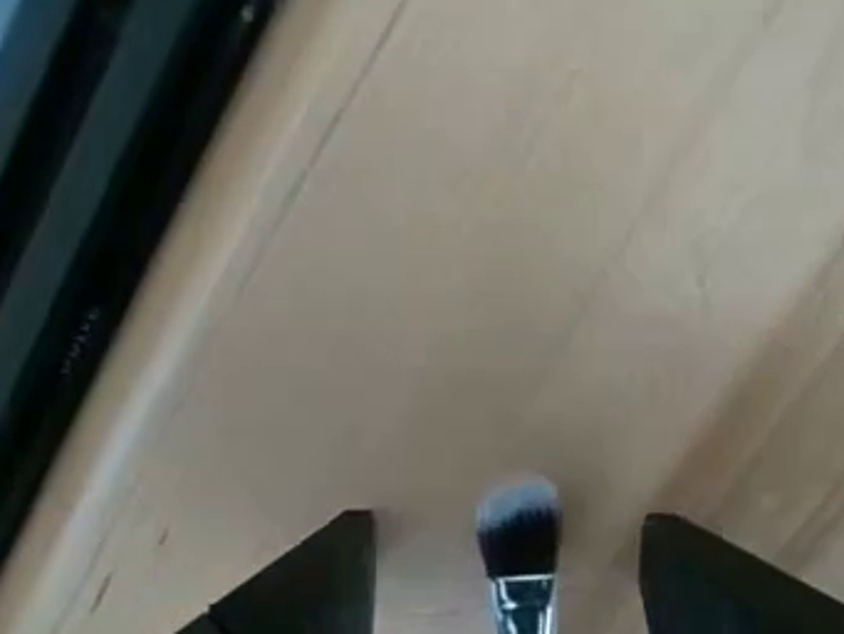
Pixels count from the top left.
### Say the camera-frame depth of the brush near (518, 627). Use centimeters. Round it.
11 centimetres

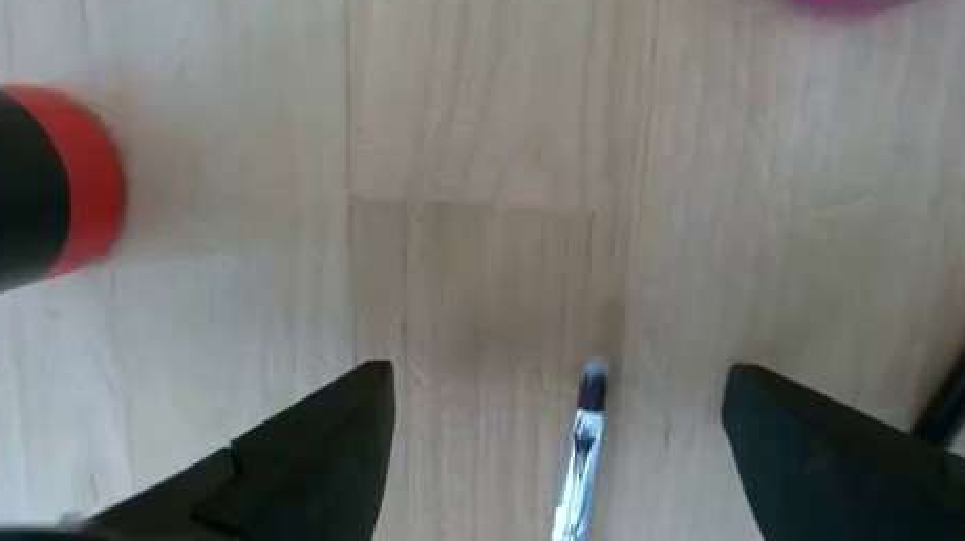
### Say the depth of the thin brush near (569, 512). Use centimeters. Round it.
12 centimetres

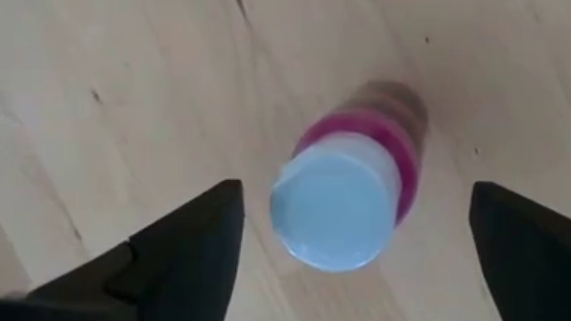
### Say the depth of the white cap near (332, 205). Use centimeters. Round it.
10 centimetres

